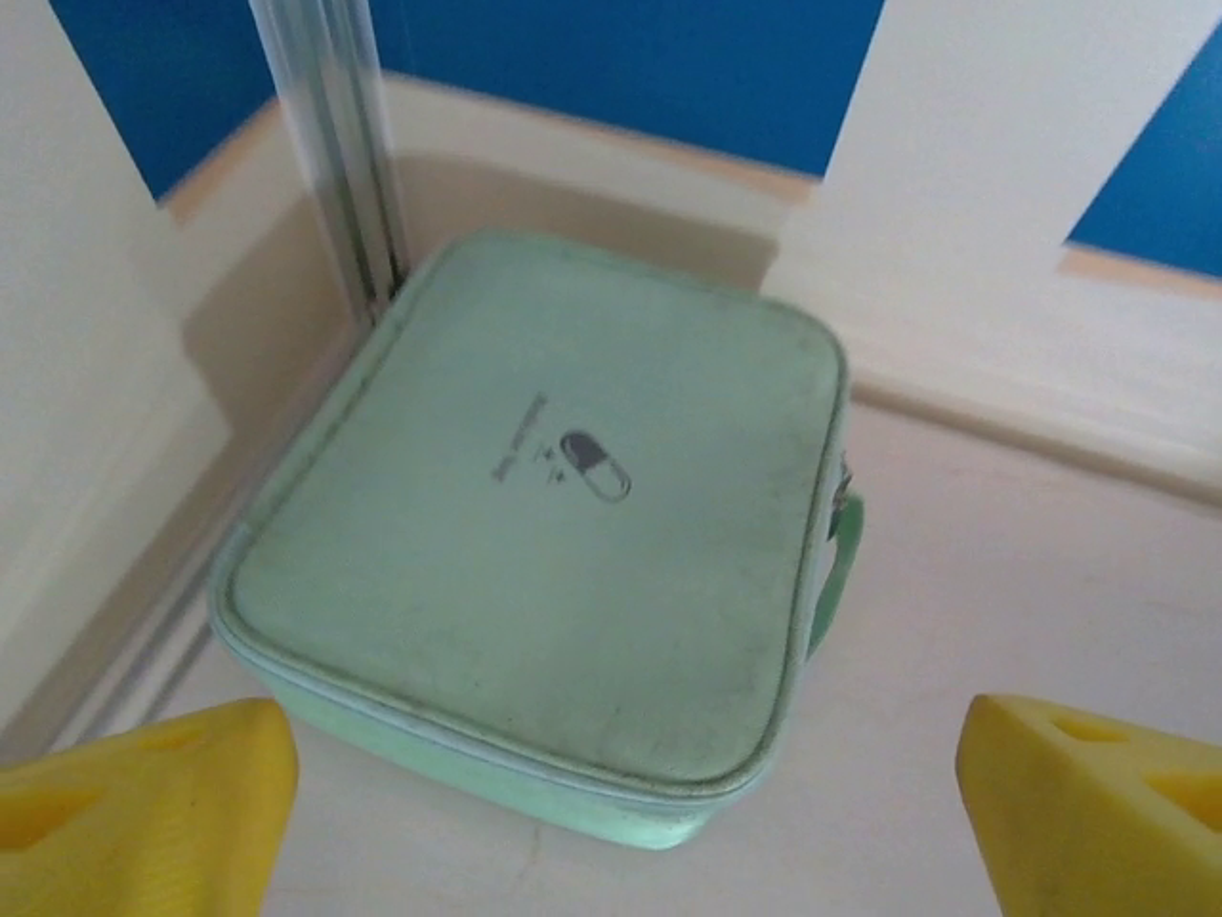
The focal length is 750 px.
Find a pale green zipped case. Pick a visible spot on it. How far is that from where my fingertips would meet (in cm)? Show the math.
Where the fingertips would meet: at (624, 737), depth ~ 9.4 cm
Pale green zipped case: at (556, 518), depth ~ 31.1 cm
Ahead = object depth - fingertip depth = 31.1 - 9.4 = 21.7 cm
Right of the fingertips ~ -2.4 cm
Down from the fingertips ~ -1.0 cm
Straight-line distance = sqrt(ahead**2 + right**2 + down**2) = sqrt(21.7**2 + (-2.4)**2 + (-1.0)**2) = 21.9 cm
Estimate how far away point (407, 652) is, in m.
0.273
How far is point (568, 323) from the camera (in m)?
0.369
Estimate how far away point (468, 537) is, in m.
0.301
